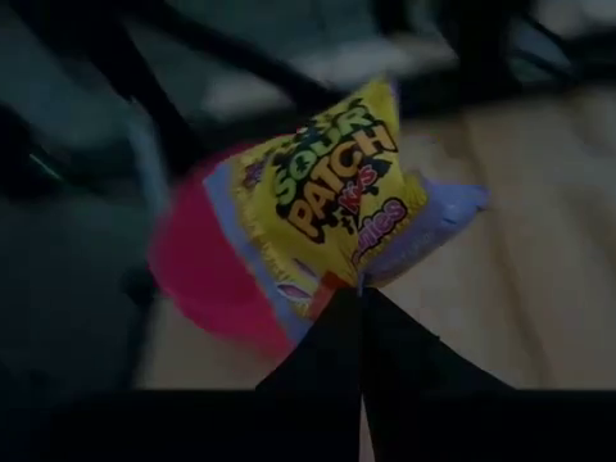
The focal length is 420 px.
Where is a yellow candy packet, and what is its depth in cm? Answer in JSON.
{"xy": [336, 186], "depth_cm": 10.9}
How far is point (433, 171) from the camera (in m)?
0.43
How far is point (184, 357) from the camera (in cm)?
38.2
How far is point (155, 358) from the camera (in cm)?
39.0
